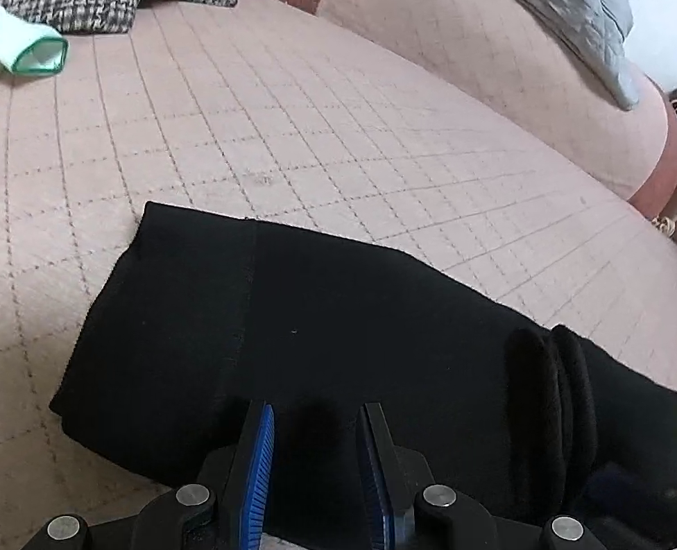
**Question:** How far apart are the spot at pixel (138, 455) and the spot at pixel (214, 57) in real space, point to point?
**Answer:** 0.345 m

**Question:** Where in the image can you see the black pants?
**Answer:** (332, 339)

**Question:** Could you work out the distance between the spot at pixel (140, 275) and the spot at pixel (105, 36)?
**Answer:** 0.299 m

